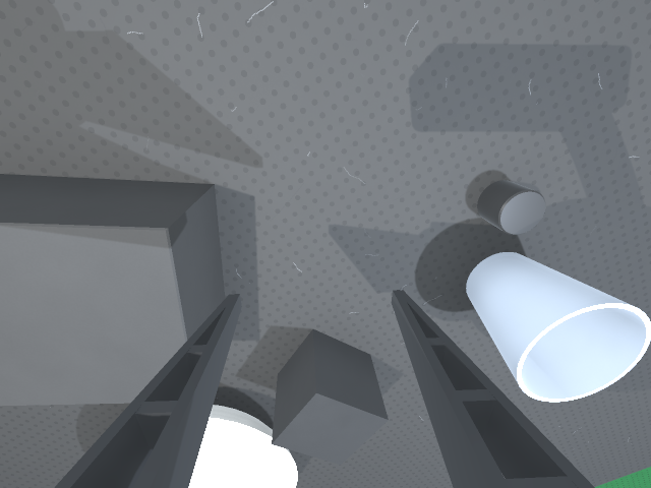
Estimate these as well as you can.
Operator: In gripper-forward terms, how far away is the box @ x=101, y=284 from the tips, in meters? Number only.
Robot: 0.027
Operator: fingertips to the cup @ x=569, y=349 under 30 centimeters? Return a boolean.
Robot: True
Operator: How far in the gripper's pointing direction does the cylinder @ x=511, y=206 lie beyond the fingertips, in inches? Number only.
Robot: 3.3
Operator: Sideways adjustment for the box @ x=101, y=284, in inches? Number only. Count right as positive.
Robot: -3.8
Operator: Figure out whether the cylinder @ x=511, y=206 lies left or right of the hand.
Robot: right
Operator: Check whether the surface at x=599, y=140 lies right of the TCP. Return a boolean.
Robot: True
